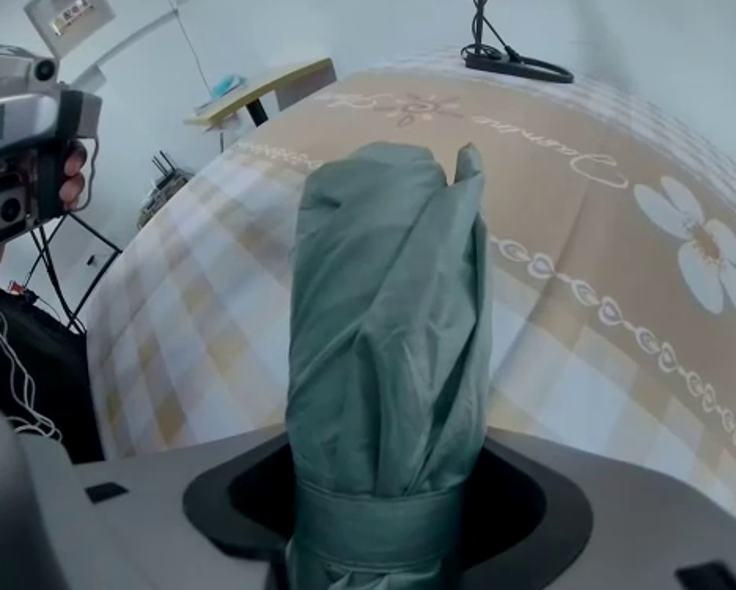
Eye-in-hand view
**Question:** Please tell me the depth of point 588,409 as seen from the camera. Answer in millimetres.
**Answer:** 89 mm, roughly.

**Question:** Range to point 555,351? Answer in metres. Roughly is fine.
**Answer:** Its depth is about 0.11 m.

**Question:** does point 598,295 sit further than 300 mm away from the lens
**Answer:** No.

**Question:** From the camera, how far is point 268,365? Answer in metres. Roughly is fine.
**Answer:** 0.14 m from the camera.

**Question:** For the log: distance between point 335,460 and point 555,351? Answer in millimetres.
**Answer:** Estimated: 123 mm.

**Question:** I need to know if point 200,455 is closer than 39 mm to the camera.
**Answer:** No.

